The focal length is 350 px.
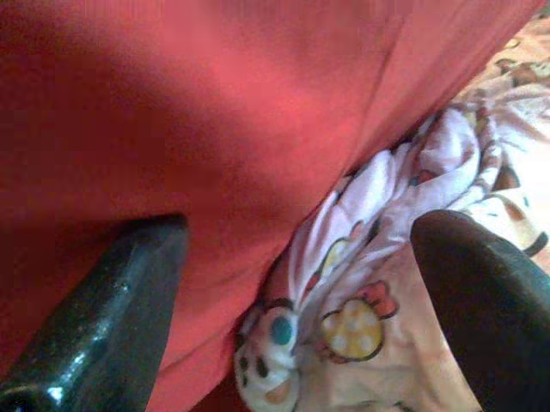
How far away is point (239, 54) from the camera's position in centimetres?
7.3

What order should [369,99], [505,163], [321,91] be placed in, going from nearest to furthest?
1. [321,91]
2. [369,99]
3. [505,163]

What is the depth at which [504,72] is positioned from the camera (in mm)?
807

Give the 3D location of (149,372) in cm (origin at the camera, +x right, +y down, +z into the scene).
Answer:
(-2.6, 3.5, 7.3)

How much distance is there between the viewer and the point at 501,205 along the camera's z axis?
0.403 meters

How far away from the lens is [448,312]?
0.275 feet

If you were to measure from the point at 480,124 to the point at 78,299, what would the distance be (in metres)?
0.725

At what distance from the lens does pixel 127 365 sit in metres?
0.062

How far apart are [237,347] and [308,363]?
0.260ft

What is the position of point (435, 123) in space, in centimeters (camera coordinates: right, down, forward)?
(27.8, -14.4, 58.7)

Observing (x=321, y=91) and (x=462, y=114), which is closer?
(x=321, y=91)

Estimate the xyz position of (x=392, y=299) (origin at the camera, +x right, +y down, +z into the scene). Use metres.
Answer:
(0.119, 0.094, 0.344)

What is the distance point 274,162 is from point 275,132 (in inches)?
0.48

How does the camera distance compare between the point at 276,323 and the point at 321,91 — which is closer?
the point at 321,91

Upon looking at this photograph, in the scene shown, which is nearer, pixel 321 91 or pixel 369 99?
pixel 321 91

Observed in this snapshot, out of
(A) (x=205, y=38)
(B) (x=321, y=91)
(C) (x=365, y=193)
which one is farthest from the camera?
(C) (x=365, y=193)

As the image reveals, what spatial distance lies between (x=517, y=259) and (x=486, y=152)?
1.823ft

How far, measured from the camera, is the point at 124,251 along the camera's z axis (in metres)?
0.074

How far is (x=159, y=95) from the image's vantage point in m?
0.066

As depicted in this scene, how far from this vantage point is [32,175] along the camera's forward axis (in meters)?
0.065

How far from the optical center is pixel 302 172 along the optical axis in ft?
0.423

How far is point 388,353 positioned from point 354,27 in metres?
0.312

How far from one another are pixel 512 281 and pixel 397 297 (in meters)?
0.302
